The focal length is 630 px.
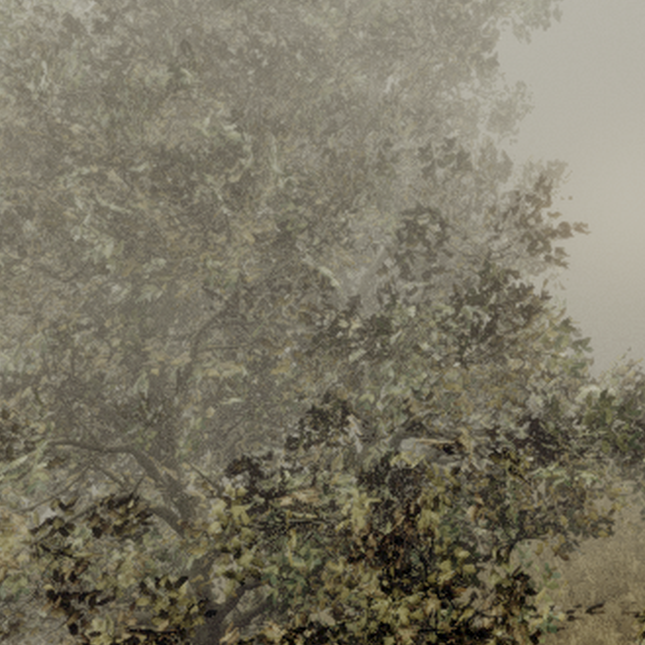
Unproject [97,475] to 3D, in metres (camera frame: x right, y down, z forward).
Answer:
(-4.05, 2.77, 12.77)

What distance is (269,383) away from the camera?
1175 cm

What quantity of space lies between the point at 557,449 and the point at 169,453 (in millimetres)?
5156

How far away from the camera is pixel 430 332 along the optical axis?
10.3 metres

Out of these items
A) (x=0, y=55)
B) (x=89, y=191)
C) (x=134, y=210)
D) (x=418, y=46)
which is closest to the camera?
(x=0, y=55)

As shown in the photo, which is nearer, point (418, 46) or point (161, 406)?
point (161, 406)

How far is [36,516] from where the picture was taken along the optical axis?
5.07 metres

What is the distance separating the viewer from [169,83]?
676 cm

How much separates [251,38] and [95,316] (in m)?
4.66

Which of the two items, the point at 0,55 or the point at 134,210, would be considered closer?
the point at 0,55

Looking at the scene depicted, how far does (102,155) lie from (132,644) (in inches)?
189

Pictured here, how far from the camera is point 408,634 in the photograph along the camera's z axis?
4133 millimetres

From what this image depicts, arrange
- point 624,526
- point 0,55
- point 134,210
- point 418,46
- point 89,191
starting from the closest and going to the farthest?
point 0,55 < point 89,191 < point 134,210 < point 418,46 < point 624,526

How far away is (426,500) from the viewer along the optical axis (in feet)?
17.1

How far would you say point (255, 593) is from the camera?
1089 cm

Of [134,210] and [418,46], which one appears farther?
[418,46]

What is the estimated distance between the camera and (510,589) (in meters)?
4.90

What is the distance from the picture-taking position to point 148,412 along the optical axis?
8444mm

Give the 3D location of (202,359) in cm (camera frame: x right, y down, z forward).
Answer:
(-162, 48, 940)

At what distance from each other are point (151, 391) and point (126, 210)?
286 cm

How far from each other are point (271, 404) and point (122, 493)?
3.49 metres

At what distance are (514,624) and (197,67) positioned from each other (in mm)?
5954

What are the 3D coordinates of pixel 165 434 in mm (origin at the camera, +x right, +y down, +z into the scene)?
(-2191, 1579, 9821)
